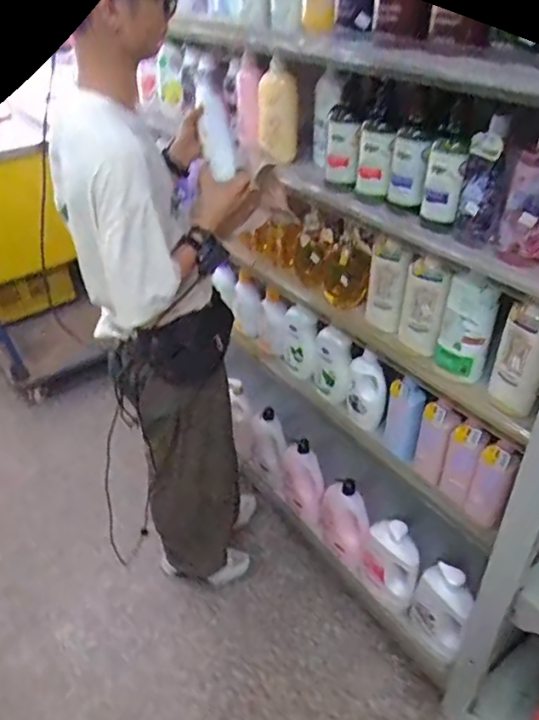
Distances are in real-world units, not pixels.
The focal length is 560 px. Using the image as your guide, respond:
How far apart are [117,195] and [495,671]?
1198 mm

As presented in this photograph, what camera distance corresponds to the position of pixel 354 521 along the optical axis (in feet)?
4.91

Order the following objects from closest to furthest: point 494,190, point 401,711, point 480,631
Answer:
point 494,190, point 480,631, point 401,711

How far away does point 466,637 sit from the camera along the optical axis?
3.890 ft

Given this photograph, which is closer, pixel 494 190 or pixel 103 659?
pixel 494 190

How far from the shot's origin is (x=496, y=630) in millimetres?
1147

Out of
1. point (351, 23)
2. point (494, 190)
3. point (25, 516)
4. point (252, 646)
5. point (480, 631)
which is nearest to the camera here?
point (494, 190)

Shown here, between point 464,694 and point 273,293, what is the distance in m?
1.06

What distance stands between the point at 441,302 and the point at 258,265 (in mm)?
658

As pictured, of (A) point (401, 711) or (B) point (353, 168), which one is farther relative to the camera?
(A) point (401, 711)

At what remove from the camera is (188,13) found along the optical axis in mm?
1442

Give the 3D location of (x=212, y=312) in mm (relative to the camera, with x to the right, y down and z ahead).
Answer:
(-120, -100, 1185)

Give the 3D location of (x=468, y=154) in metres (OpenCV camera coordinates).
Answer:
(0.322, -0.332, 0.905)

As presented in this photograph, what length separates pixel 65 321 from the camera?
2298 mm

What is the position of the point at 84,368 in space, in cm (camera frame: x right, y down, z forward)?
(-75.4, 3.6, 228.3)

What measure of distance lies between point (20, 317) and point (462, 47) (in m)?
2.02

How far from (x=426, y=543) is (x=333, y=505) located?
259 millimetres

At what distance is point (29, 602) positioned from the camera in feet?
5.62

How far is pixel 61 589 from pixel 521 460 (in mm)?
1413

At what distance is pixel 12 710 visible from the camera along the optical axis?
1.45 meters

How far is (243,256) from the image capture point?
5.281 feet

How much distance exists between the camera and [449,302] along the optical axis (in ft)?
3.40

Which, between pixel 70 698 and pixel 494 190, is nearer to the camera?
pixel 494 190
